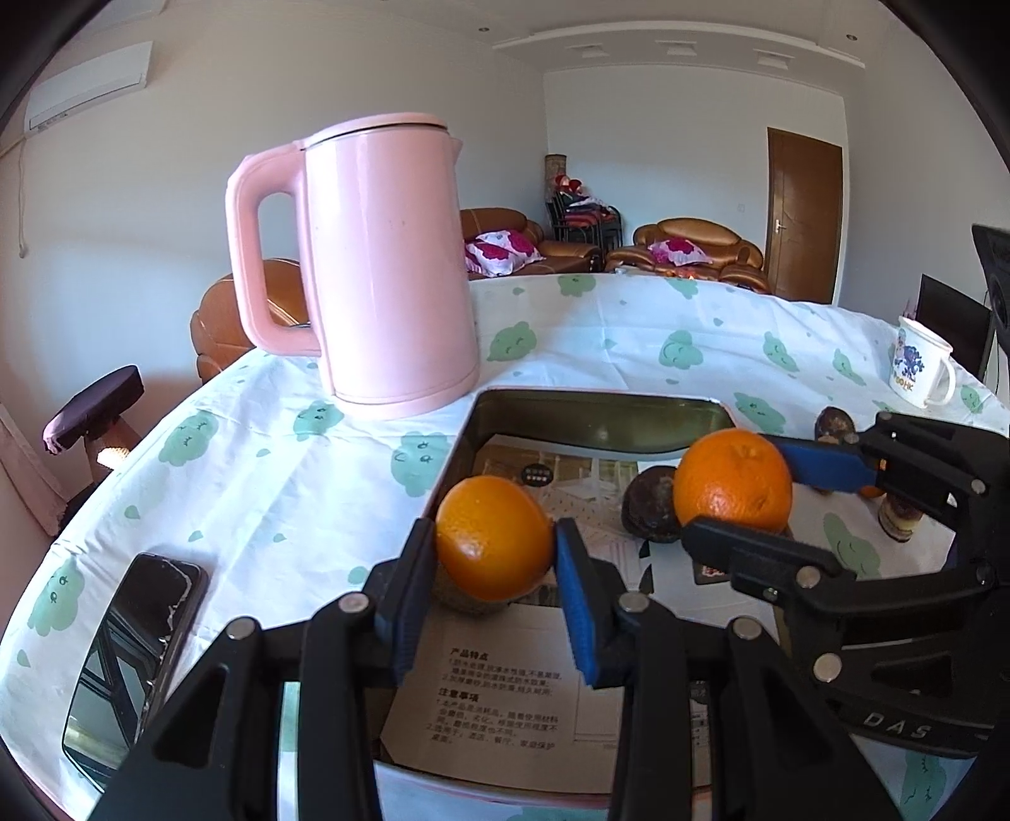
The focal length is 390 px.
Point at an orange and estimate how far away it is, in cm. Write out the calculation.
Pixel: (492, 534)
Edges: (435, 538), (552, 538)
Span in the image = 552 - 435 = 117 px
Physical span ≈ 3.4 cm
Depth = focal length · physical span / span in the image = 390 · 3.4 / 117 = 11.3 cm
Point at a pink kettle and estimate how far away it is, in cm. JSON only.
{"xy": [391, 335], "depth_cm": 26.5}
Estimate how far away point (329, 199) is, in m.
0.208
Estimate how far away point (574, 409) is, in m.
0.223
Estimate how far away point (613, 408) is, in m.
0.217
